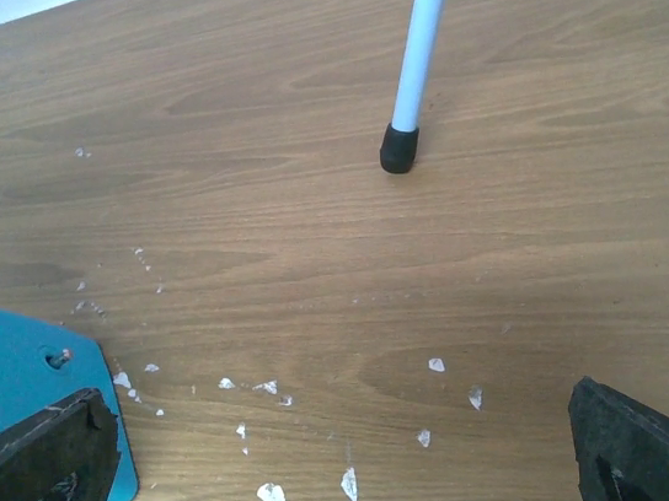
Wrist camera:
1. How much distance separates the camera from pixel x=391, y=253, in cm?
24.7 centimetres
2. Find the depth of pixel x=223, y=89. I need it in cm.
37.1 centimetres
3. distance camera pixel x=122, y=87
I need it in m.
0.424 metres
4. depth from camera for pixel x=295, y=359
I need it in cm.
23.6 centimetres
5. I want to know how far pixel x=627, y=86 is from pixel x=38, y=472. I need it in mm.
292 millimetres
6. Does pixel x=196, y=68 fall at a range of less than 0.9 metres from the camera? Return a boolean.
true
